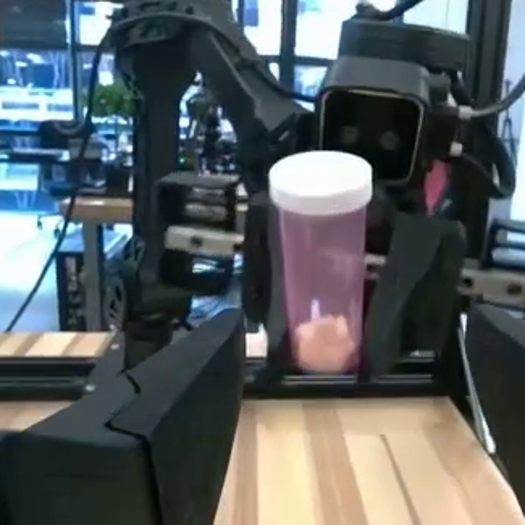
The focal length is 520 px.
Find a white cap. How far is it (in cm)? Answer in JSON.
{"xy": [322, 180], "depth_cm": 13.4}
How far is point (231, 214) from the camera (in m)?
0.244
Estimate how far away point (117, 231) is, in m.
1.968
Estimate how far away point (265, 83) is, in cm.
40.2
